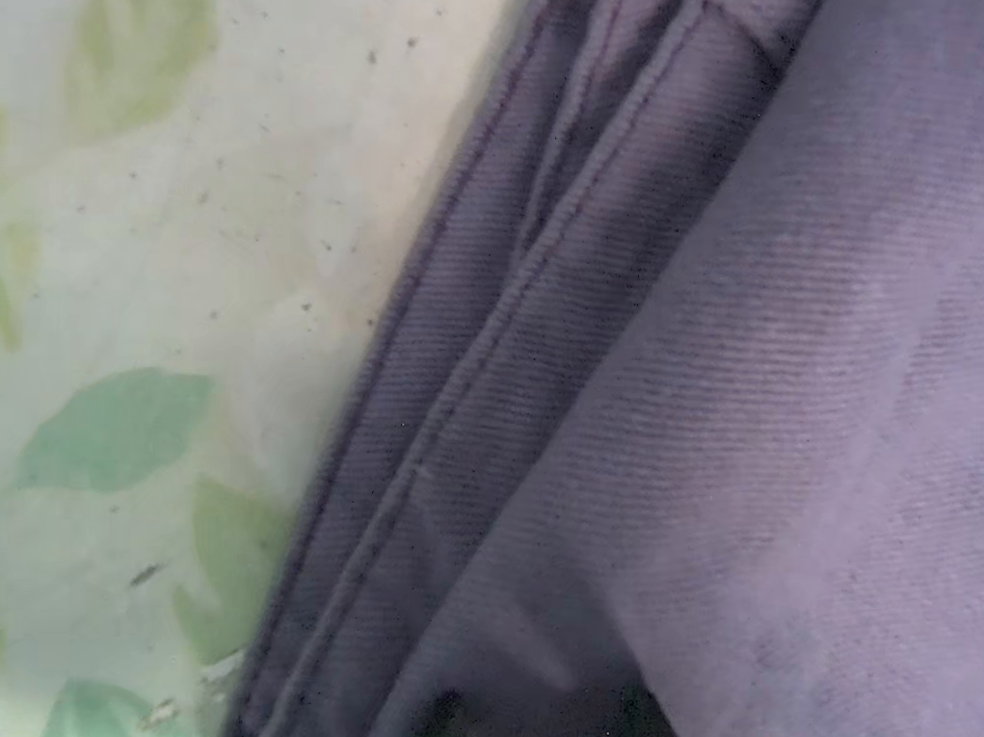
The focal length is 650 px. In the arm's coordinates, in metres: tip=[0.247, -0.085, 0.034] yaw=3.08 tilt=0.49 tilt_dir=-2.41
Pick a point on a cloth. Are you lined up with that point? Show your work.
Cloth: pixel (925, 409)
Going straight down, the gripper lands at: (549, 682)
Gap right in the image ~ 0.061 m
Gap up in the image ~ 0.035 m
Image right, in the arm's axes = (cos(yaw), sin(yaw)) = (cos(3.08), sin(3.08)) = (-0.998, 0.062)
Image up, in the arm's axes = (-sin(yaw), cos(yaw)) = (-0.062, -0.998)
Move = gap right * image right + gap up * image up = 0.061 * (-0.998, 0.062) + 0.035 * (-0.062, -0.998) = (-0.063, -0.031) m
Goal = tip + move = (0.247, -0.085) + (-0.063, -0.031) = (0.184, -0.116) m
Length of the move = sqrt((-0.063)**2 + (-0.031)**2) = 0.070 m
Lined up (within 0.02 m)? 0.070 >= 0.02, so no
